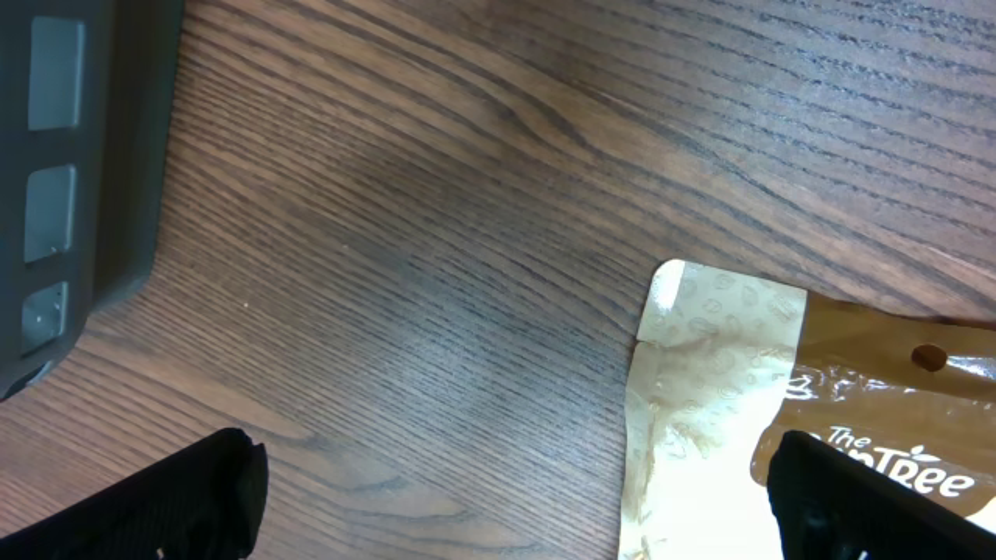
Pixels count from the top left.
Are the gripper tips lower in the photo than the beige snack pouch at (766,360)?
Yes.
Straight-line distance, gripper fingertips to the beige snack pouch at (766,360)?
My estimate: 106 mm.
